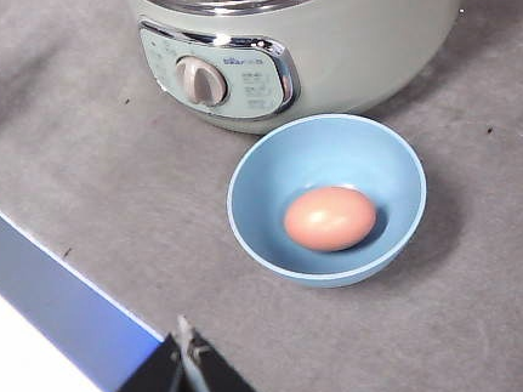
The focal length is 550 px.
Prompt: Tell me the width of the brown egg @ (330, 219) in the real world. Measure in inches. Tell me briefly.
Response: The estimated width of the brown egg @ (330, 219) is 2.4in.

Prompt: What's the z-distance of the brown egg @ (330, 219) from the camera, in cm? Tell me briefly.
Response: In camera coordinates, the brown egg @ (330, 219) has a depth of 35.5cm.

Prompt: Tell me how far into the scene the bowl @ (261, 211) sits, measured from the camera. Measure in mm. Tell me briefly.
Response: The range from the camera to the bowl @ (261, 211) is 385mm.

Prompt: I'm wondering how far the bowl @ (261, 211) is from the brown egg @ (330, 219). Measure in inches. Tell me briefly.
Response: The vector from the brown egg @ (330, 219) to the bowl @ (261, 211) has a length of 2.0in.

